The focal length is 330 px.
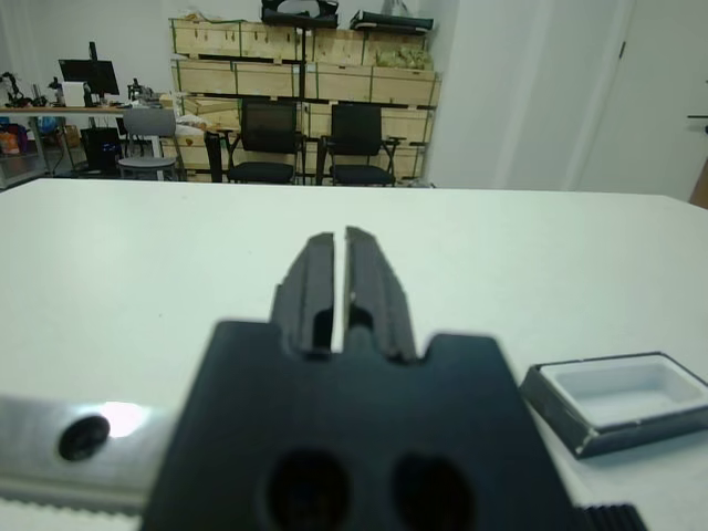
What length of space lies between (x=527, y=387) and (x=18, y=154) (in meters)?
4.555

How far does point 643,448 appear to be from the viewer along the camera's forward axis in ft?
0.571

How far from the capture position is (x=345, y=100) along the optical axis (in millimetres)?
2731

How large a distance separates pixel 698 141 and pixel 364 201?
2.789m

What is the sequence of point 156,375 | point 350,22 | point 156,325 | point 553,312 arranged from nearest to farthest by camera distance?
point 156,375 → point 156,325 → point 553,312 → point 350,22

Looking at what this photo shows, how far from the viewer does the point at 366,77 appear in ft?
8.755

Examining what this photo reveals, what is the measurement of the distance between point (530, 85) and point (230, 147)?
7.883 feet

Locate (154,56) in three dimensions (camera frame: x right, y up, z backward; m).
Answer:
(-1.627, 1.899, -2.923)

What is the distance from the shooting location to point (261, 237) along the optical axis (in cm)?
41.6

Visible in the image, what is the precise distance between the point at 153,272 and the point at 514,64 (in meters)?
3.102

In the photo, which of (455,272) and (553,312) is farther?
(455,272)

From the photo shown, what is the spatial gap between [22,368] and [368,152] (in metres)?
2.703

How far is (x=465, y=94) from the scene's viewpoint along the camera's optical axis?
2.596m

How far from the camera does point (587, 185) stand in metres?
2.744

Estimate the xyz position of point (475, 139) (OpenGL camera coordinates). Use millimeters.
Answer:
(1174, 1064, -2726)

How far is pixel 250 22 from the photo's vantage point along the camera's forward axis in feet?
8.292

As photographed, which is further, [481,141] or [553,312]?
[481,141]

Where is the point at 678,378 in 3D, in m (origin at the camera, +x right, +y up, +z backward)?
(0.218, -0.071, -0.200)

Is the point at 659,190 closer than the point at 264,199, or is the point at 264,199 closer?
the point at 264,199

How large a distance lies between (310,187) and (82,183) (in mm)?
423

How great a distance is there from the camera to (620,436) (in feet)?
0.539

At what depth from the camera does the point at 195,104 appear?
266.3cm

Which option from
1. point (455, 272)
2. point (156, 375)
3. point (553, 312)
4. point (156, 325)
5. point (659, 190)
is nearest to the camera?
point (156, 375)
